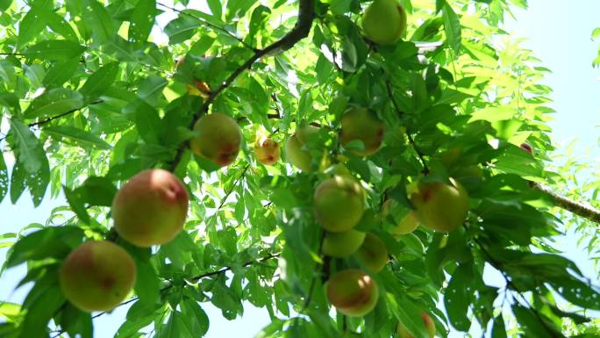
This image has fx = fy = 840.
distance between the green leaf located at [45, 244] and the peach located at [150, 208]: 3.4 inches.
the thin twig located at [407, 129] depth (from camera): 33.2 inches.
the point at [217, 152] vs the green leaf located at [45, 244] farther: The point at [217, 152].
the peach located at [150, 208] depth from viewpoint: 26.9 inches.
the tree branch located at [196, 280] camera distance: 42.3 inches.
